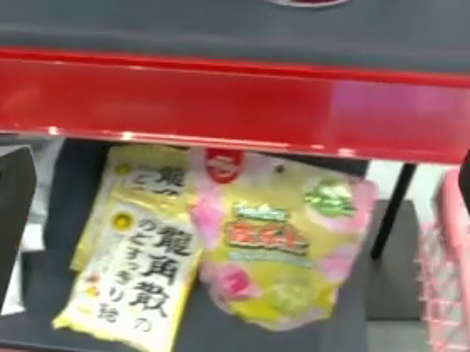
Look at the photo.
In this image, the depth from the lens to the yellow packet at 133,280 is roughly 61 cm.
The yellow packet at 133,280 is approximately 12 cm in width.
